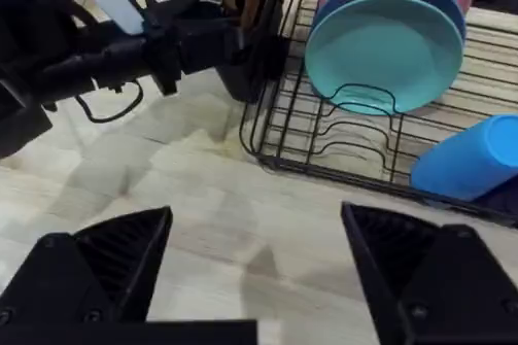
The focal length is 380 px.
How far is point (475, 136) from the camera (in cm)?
35.2
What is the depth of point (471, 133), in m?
0.361
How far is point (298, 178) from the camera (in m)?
0.509
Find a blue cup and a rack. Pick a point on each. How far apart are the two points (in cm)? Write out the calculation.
Blue cup: pixel (486, 153), depth ≈ 34.0 cm
Rack: pixel (312, 139), depth ≈ 52.1 cm
Difference in the image plane ≈ 13.2 cm
Depth difference = 52.1 - 34.0 = 18.1 cm
Straight-line distance = √(difference in the image plane² + depth difference²) = √(13.2² + 18.1²) = 22.4 cm
